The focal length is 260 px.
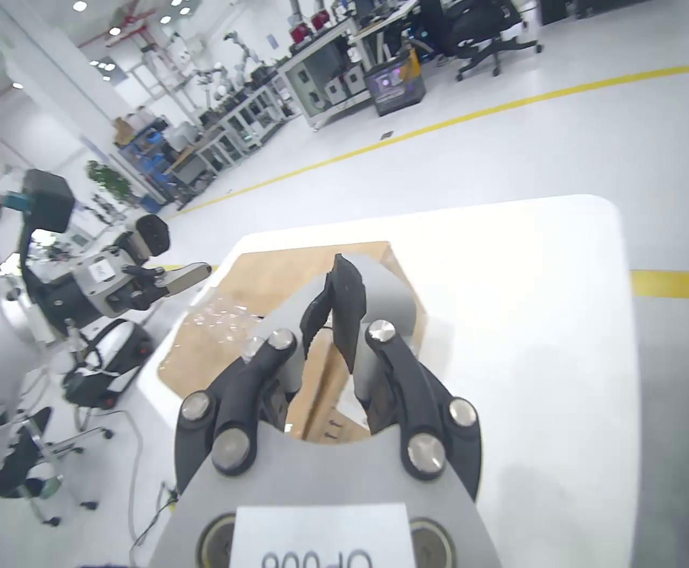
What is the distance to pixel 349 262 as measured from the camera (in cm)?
11.3

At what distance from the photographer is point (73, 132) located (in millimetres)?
4216

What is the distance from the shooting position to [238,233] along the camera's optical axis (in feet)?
9.042

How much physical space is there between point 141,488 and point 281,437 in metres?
1.892

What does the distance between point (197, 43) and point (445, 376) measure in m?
7.323

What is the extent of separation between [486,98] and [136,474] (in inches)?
132.59

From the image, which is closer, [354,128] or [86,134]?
[354,128]

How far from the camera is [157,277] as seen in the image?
271mm

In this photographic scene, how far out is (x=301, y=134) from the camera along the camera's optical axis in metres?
3.947

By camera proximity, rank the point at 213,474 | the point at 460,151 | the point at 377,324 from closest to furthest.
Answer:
the point at 213,474, the point at 377,324, the point at 460,151

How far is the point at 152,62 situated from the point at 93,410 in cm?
606.2

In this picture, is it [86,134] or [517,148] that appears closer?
[517,148]

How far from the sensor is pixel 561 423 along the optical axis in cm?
23.8

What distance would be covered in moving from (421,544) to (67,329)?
0.341 meters

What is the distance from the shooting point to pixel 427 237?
1.598 ft

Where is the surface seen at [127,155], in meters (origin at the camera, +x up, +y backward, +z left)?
(2.215, -4.577, 3.765)

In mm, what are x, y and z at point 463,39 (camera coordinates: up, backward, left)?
(2052, -2072, -1134)

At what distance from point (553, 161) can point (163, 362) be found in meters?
1.732

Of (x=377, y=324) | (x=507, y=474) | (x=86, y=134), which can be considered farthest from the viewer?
(x=86, y=134)

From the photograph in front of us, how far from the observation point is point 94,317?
0.847 ft

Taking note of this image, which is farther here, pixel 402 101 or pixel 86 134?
pixel 86 134

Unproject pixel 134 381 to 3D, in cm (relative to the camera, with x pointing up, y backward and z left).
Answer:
(-80.2, -191.1, 150.7)

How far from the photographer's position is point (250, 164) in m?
4.421
